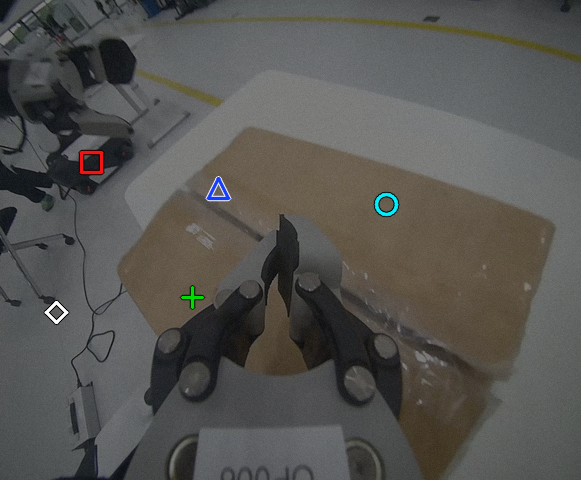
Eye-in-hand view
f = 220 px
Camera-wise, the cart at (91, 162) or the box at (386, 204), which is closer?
The box sits closer.

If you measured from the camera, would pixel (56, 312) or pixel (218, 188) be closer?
Pixel (218, 188), by the look of it.

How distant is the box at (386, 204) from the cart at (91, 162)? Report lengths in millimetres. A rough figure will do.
I'd say 2215 mm.

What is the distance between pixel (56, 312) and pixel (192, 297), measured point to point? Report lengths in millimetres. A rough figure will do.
~1823 mm

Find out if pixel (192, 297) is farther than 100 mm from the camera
Yes.

